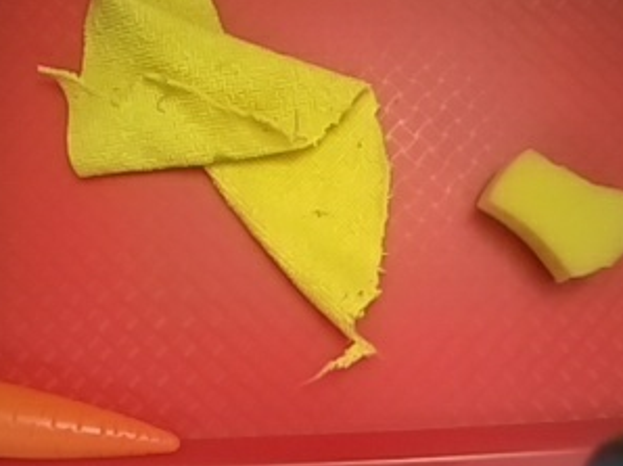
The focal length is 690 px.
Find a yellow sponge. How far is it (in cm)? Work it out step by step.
Position in the image: (565, 214)
Opposite edges: (516, 159), (622, 256)
Size in the image = sqrt((622 - 516)^2 + (256 - 159)^2) = 144 px
Real size: about 5.9 cm
Depth = focal length * real size / size in the image = 690 * 5.9 / 144 = 28.3 cm
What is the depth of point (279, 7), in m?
0.30
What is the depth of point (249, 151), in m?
0.29
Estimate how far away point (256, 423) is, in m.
0.28
